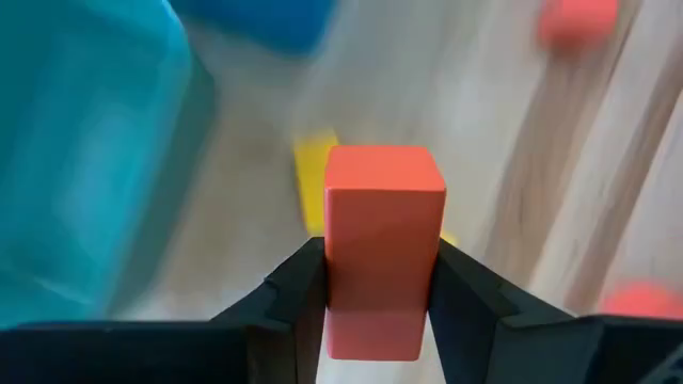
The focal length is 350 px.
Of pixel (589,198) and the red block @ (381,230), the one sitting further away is pixel (589,198).
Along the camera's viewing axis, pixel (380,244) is 3 inches out.
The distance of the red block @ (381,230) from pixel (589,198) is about 8 inches.
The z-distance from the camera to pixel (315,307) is 3 inches.
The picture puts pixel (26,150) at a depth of 9 inches.
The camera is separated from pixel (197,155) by 9 inches.
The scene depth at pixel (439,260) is 3 inches.
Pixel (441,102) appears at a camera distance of 9 inches.
